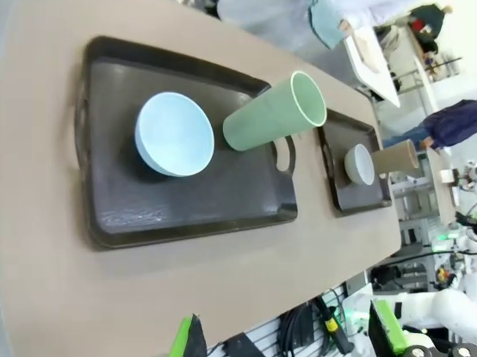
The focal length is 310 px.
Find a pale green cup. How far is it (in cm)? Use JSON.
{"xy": [289, 108], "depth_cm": 44.2}
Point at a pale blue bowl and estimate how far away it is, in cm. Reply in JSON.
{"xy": [175, 137], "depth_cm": 42.5}
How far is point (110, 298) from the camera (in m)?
0.35
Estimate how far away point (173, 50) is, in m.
0.51
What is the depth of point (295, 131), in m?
0.48
